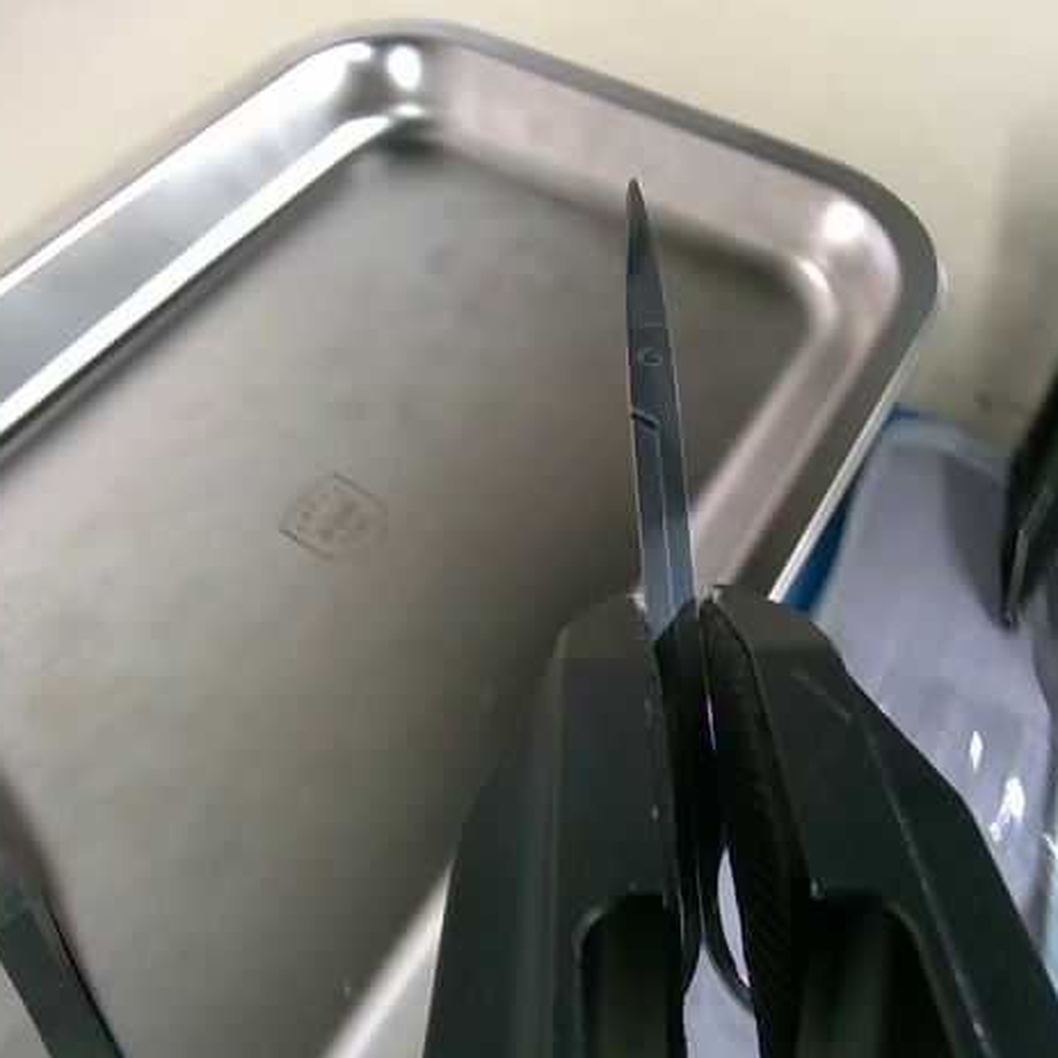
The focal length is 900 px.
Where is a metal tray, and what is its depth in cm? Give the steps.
Location: (298, 524)
Edges: (36, 844), (624, 85)
Span in the image = sqrt((624 - 36)^2 + (844 - 85)^2) = 960 px
Real span ≈ 24.7 cm
Depth = focal length * real span / span in the image = 900 * 24.7 / 960 = 23.2 cm
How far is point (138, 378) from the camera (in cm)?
24.0
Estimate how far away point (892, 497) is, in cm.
21.3
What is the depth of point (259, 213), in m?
0.268
